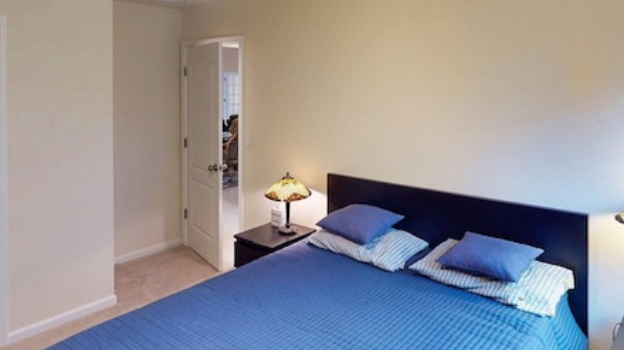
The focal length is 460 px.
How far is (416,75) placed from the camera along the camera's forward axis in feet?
9.62

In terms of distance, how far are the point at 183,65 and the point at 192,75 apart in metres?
0.20

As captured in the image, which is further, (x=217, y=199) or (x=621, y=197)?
(x=217, y=199)

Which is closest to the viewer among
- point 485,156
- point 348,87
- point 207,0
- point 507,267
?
point 507,267

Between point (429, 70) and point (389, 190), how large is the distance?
805 mm

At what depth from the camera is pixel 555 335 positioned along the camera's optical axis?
206 cm

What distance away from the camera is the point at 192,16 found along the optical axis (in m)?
4.41

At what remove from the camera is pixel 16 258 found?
295 centimetres

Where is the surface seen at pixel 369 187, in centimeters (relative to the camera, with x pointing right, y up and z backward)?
(39, -9, -319)

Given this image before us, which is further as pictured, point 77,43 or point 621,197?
point 77,43

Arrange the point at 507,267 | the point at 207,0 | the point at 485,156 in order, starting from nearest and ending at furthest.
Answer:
1. the point at 507,267
2. the point at 485,156
3. the point at 207,0

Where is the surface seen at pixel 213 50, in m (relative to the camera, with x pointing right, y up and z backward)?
(-0.87, 1.10, -4.08)

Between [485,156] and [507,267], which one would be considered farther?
[485,156]

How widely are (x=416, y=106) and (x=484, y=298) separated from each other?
4.13 ft

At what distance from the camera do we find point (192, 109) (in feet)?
14.6

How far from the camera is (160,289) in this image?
3.77 metres

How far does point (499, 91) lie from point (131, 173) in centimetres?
331

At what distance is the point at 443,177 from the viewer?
2.87 m

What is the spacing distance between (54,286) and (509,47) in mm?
3273

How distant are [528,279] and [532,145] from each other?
732mm

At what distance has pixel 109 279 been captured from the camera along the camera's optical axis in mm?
3492

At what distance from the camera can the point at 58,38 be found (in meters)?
3.02

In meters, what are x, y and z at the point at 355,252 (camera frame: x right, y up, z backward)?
(0.26, -0.46, -2.75)
